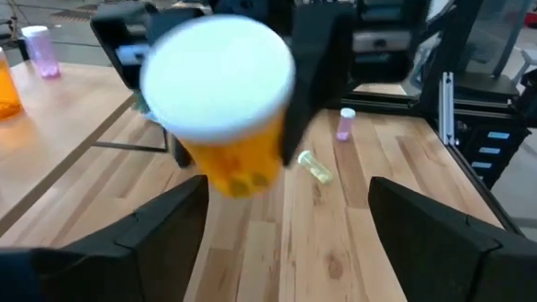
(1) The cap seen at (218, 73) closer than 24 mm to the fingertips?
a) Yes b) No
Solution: b
